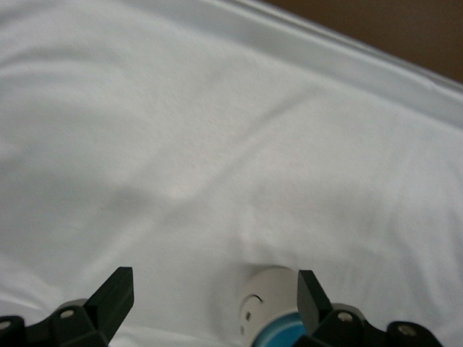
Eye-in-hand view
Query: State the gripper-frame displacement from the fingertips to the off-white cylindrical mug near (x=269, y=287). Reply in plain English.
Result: To land the fingertips on the off-white cylindrical mug near (x=269, y=287), translate the gripper 4.4 centimetres right, 5.1 centimetres down and 9.5 centimetres forward.
